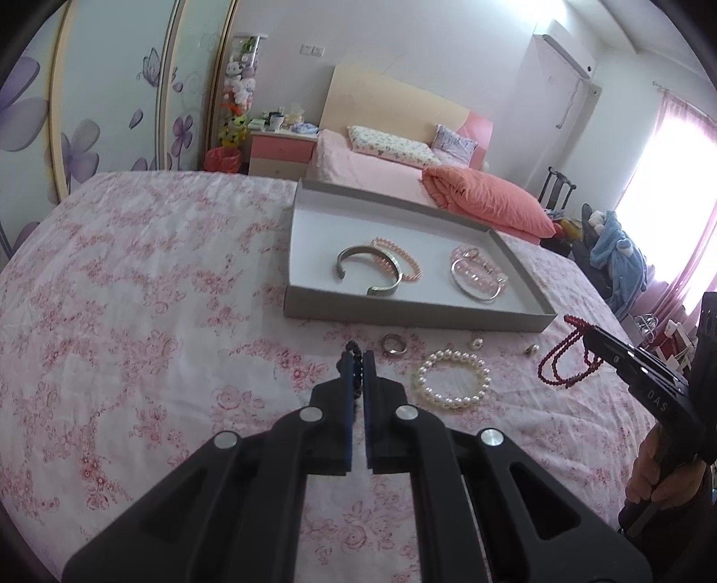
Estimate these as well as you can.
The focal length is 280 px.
Query: I'd like the distance from the camera to the surface at (329, 307). Report lengths in feet.
Result: Roughly 0.7 ft.
Query: The surface at (451, 164) is how far from the surface at (329, 307) (feet)?
Result: approx 6.8 ft
Query: Note to self: check how much farther the surface at (451, 164) is from the camera than the surface at (457, 390). Report lengths in feet.
Result: by 5.5 ft
Query: am i right that the surface at (500, 109) is further from camera than the surface at (415, 421)
Result: yes
Query: How far away from the viewer does the surface at (440, 126) sit (feet)?
Result: Roughly 6.2 ft.
